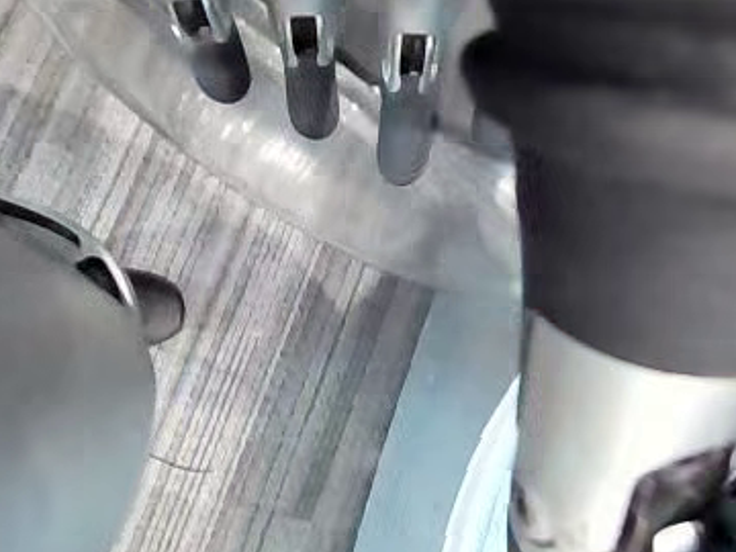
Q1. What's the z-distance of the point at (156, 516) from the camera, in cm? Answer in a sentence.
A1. The point at (156, 516) has a depth from the camera of 55.5 centimetres.

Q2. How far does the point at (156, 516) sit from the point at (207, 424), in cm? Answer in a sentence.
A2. Between the point at (207, 424) and the point at (156, 516), the distance is 8.8 centimetres.

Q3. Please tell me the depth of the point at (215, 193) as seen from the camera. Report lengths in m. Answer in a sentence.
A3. The range from the camera to the point at (215, 193) is 0.590 metres.

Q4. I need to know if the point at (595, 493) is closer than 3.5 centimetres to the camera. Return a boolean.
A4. false

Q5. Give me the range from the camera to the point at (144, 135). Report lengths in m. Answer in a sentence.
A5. The point at (144, 135) is at a depth of 0.572 metres.

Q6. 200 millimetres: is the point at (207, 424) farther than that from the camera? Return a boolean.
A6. true

